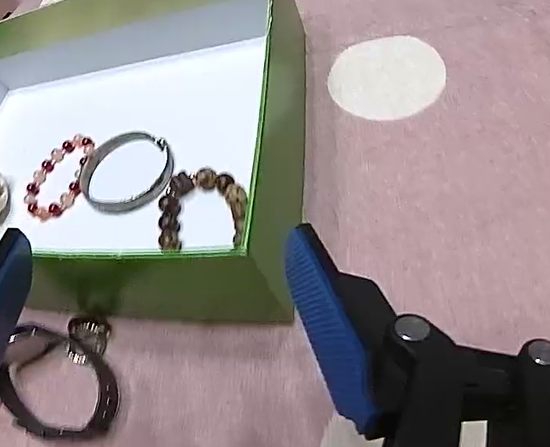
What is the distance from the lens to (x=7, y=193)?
30.1 centimetres

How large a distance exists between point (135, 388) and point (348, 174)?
0.490ft

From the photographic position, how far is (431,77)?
0.267 meters

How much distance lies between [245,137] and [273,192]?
0.327 feet

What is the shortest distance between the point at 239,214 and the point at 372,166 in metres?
0.073

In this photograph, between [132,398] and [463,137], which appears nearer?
[132,398]

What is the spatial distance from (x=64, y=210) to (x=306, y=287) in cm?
22.2

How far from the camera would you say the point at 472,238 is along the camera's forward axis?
0.703 ft

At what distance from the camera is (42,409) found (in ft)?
0.719

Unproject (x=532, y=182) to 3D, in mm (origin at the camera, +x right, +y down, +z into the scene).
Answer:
(129, -12, 217)

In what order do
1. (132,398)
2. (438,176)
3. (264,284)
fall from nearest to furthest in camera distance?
(264,284) → (132,398) → (438,176)

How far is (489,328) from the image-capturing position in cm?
19.2

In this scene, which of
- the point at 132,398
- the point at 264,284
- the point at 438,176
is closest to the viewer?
the point at 264,284

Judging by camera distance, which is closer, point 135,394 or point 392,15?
point 135,394

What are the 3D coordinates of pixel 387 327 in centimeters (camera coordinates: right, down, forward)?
(2.2, 2.0, 8.9)

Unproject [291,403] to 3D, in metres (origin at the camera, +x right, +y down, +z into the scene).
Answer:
(0.010, 0.078, 0.199)

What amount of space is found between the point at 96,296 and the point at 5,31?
0.249m

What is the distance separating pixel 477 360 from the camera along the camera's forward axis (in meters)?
0.086

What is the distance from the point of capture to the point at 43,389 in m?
0.225

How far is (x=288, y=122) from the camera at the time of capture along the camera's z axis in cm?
22.5

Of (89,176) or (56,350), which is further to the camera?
(89,176)

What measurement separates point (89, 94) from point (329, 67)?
184 mm

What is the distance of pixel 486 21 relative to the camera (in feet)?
0.904
